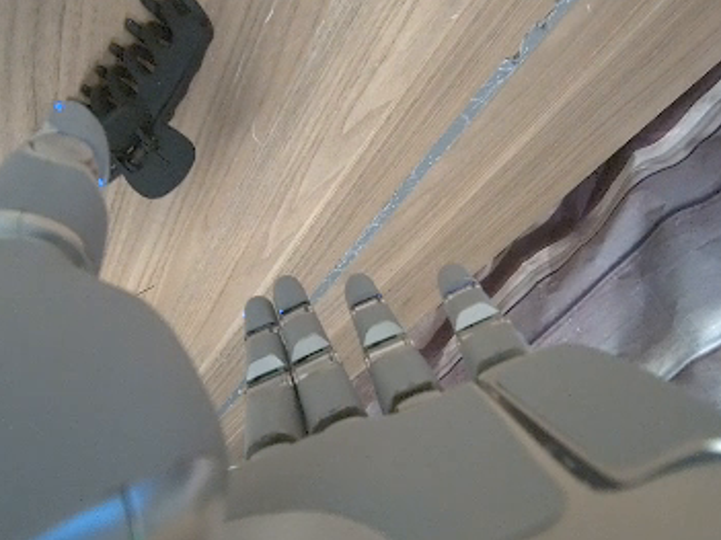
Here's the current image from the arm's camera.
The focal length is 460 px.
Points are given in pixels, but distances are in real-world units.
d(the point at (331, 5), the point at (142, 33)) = 10 cm.
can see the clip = Yes.
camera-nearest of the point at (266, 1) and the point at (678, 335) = The point at (266, 1).
